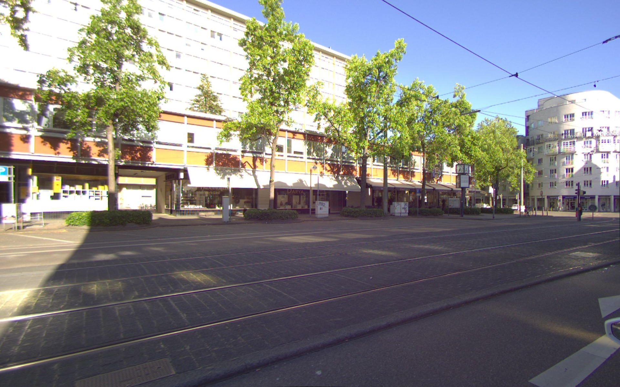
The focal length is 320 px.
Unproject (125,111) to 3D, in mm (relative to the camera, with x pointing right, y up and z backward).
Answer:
(-10322, 4473, -17524)

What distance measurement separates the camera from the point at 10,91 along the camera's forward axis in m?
18.7

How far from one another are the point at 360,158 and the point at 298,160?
8.34 m

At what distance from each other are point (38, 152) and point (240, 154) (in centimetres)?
1321

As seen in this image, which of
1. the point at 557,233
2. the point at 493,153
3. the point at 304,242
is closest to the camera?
the point at 304,242

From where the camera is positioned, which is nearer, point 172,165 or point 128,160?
point 128,160

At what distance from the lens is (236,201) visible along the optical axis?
30035mm

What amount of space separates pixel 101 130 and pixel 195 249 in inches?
674

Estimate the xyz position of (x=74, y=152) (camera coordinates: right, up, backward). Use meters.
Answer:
(-15.38, 2.72, -20.53)

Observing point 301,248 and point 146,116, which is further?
point 146,116

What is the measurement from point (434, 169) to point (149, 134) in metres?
38.5

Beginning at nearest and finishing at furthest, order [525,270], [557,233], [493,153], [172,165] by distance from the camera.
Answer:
[525,270] → [557,233] → [172,165] → [493,153]

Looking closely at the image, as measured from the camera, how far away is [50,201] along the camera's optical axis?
2135 cm

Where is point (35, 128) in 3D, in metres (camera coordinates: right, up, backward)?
(-17.10, 4.01, -19.59)

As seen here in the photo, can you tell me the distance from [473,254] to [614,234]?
10.2 meters

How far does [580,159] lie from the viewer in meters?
69.3

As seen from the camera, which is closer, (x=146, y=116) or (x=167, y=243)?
(x=167, y=243)

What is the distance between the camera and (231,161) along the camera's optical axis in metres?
26.9

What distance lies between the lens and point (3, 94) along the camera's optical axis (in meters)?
18.6

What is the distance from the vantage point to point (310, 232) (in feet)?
49.6

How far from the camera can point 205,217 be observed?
23.2 metres

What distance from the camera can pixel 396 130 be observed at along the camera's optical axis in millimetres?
30824

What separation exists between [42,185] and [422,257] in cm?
2995
